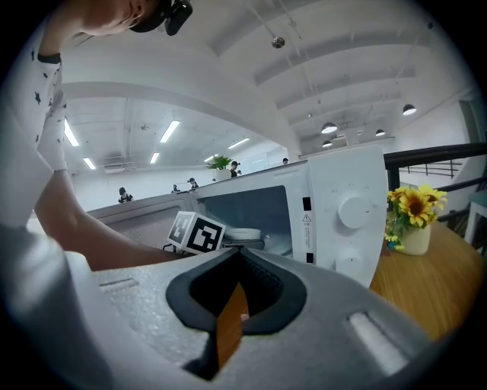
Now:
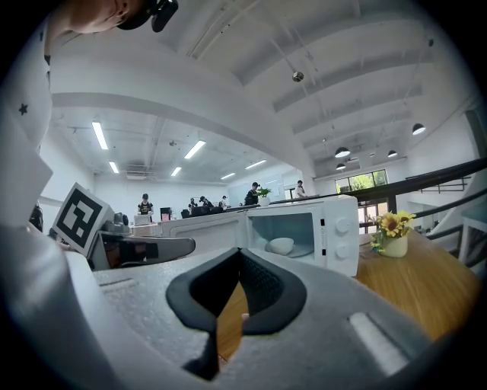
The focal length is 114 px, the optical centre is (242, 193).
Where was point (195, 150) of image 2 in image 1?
[170, 132]
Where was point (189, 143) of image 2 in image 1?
[164, 125]
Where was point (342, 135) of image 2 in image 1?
[329, 111]
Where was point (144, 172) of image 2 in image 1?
[122, 163]
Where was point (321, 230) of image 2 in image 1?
[305, 219]
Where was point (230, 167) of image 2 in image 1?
[212, 148]
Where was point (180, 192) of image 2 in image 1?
[162, 179]
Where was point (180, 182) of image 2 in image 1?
[161, 169]
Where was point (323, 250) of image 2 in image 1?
[309, 253]
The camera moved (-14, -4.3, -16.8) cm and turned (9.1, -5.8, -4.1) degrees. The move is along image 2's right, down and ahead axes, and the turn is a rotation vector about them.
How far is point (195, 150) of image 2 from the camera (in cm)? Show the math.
In image 1: (170, 132)
Lens distortion: too large to triangulate
Depth ≈ 318.1 cm
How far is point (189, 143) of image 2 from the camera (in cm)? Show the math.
In image 1: (164, 125)
Lens distortion: too large to triangulate
Depth ≈ 356.9 cm
